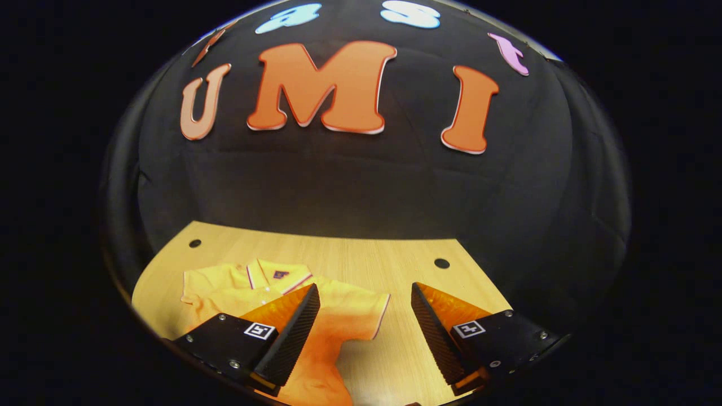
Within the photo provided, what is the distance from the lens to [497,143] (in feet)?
1.302

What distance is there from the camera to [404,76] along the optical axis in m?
0.309

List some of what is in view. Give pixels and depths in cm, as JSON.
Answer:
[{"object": "striped collar", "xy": [279, 274], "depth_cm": 39.2}, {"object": "orange polo shirt", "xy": [344, 316], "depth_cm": 30.0}, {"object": "wooden table", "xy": [361, 254], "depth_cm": 51.2}]

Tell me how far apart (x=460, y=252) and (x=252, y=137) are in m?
0.752

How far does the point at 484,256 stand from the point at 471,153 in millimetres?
533

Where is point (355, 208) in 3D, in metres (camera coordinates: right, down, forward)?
(-0.020, 0.004, 0.525)

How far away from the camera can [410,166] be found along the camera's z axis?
0.450 meters

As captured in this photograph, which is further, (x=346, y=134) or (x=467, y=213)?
(x=467, y=213)

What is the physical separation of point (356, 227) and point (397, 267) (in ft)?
0.620

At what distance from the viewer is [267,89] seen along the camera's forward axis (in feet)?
1.007

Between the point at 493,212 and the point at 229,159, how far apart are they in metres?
0.911

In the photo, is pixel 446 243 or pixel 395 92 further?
pixel 446 243

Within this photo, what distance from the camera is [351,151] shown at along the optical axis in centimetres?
42.6

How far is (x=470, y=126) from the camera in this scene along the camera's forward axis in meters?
0.376

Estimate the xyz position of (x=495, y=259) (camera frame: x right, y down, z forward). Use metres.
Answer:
(0.617, 0.270, 0.640)

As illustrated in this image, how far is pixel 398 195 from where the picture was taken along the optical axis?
1.652 feet

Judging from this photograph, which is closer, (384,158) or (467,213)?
(384,158)

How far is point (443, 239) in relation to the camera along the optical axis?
2.009 ft
